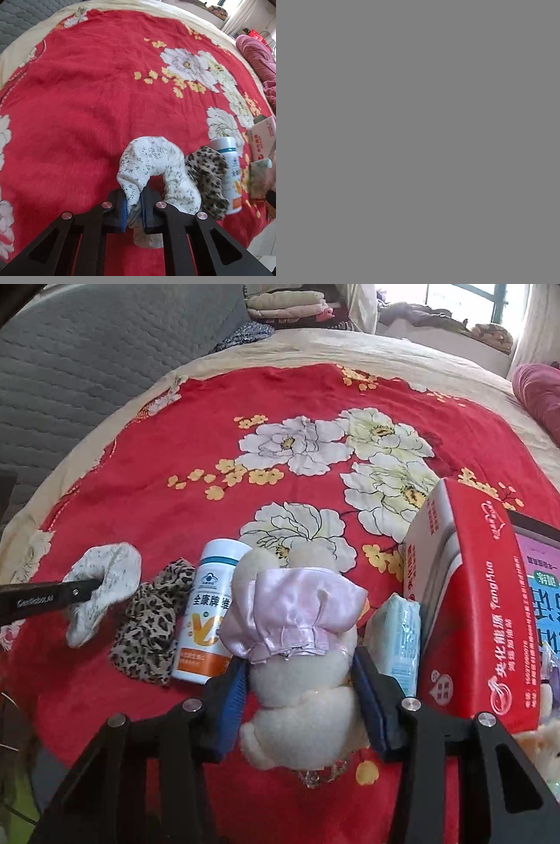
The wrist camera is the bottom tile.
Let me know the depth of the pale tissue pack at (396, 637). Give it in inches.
5.4 inches
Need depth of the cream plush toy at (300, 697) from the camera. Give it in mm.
91 millimetres
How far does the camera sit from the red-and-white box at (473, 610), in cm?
10.9 centimetres
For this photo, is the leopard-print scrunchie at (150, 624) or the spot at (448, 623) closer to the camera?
the spot at (448, 623)
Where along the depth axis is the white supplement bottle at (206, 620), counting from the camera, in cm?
16.7 centimetres
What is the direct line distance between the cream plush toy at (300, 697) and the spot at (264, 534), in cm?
17.8 centimetres
